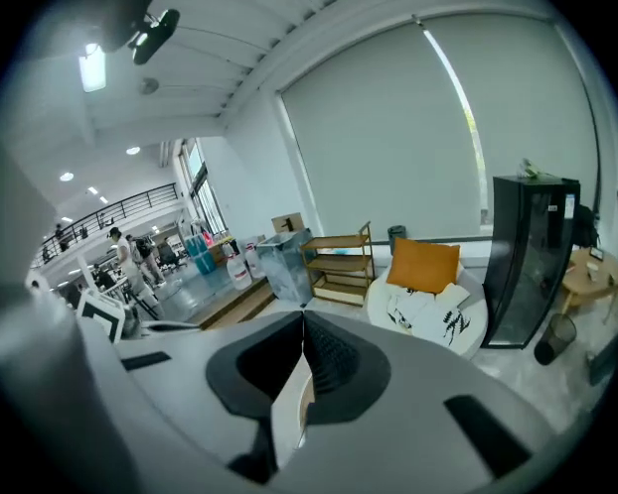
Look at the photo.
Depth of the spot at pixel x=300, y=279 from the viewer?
1.65 m.
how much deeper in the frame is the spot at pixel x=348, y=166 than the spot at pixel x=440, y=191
0.39 m.
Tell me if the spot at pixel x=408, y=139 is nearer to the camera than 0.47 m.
No.
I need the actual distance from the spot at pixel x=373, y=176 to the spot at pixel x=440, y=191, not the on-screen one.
0.65 m.
